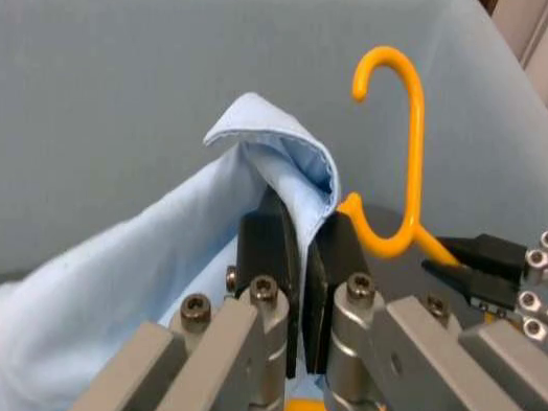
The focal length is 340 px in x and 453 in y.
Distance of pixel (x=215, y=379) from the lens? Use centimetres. 6 centimetres
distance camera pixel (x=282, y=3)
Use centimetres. 54 centimetres
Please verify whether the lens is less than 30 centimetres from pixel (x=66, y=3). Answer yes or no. No
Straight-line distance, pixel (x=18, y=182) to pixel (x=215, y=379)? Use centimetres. 59 centimetres
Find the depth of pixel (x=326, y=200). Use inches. 5 inches
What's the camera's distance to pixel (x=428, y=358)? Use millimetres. 69 millimetres
